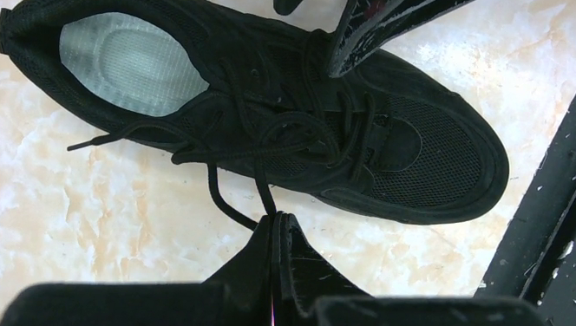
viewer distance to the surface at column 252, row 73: 17 cm
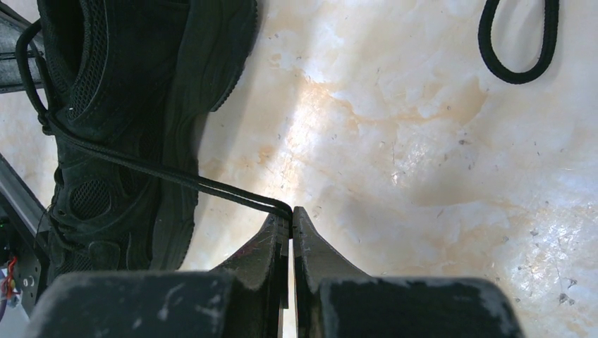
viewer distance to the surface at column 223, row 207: 22 cm
